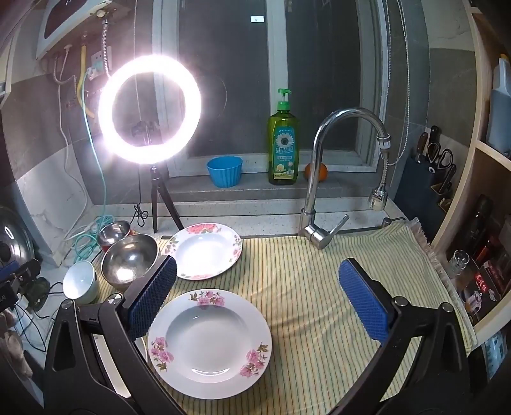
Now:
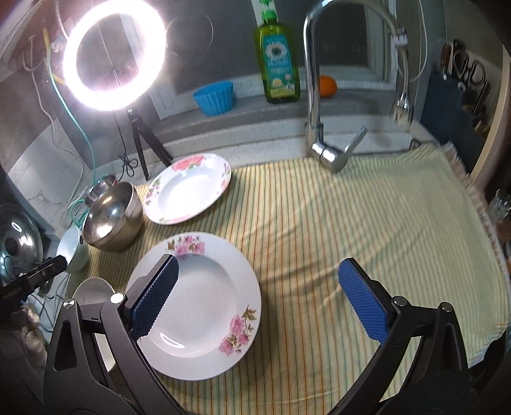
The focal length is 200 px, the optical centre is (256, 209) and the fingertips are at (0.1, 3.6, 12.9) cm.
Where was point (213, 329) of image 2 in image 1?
[231, 362]
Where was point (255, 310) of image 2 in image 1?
[267, 345]
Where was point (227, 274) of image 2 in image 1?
[243, 320]
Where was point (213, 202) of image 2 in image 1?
[229, 267]
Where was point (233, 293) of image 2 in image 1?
[248, 335]
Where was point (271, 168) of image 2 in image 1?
[271, 241]
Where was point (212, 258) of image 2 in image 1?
[230, 309]
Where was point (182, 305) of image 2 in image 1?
[206, 345]
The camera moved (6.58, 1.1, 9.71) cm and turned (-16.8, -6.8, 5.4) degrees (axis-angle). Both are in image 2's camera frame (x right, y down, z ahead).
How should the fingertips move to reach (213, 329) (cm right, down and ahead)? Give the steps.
In image 1: (231, 362)
Lens distortion: too large to triangulate
Estimated depth ≈ 20.7 cm
Right of the camera ≈ -5.3 cm
Down from the camera ≈ 14.5 cm
Offset = (right, down, depth) - fingertips = (-5.3, 14.5, 20.7) - (0.1, 3.6, 12.9) = (-5.4, 10.9, 7.8) cm
Between the fingers? no
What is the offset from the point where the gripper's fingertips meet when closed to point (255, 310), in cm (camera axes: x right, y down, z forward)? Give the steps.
In image 1: (267, 345)
Lens distortion: too large to triangulate
Estimated depth ≈ 19.8 cm
Right of the camera ≈ -0.2 cm
Down from the camera ≈ 10.9 cm
Offset = (right, down, depth) - fingertips = (-0.2, 10.9, 19.8) - (0.1, 3.6, 12.9) = (-0.3, 7.3, 6.9) cm
Between the fingers? no
